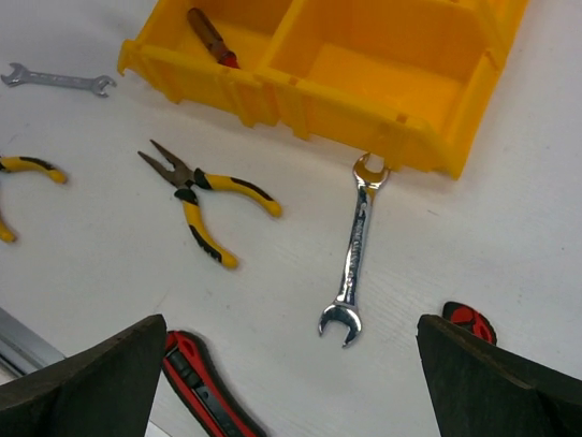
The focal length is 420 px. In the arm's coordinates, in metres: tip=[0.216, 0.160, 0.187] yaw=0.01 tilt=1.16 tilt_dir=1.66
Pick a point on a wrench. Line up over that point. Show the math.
Wrench: at (354, 252)
Spot straight below the gripper: (337, 366)
Offset right in the picture ≈ 0.019 m
Offset up in the picture ≈ 0.093 m
Picture right, in the arm's axes = (cos(yaw), sin(yaw)) = (cos(0.01), sin(0.01)) = (1.000, 0.010)
Picture up, in the arm's axes = (-sin(yaw), cos(yaw)) = (-0.010, 1.000)
Move = offset right × picture right + offset up × picture up = 0.019 × (1.000, 0.010) + 0.093 × (-0.010, 1.000) = (0.018, 0.093) m
Goal = tip + move = (0.216, 0.160) + (0.018, 0.093) = (0.234, 0.253) m
Distance to move = √(0.018² + 0.093²) = 0.095 m
Already lined up (within 0.02 m)? 0.095 ≥ 0.02, so no
